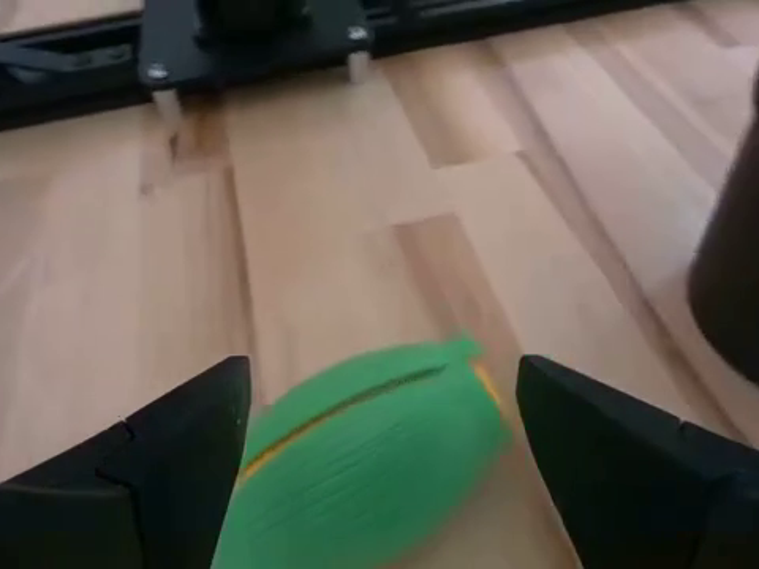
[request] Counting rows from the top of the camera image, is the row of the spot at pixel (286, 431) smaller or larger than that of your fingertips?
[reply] The row number is larger for the spot at pixel (286, 431).
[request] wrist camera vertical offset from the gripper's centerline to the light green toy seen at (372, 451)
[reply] Approximately 31 millimeters down.
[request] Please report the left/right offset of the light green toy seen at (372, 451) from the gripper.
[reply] Close to 4 millimeters left.
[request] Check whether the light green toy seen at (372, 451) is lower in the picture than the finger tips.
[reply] Yes.
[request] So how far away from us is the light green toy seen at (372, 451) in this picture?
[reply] Approximately 134 millimeters.
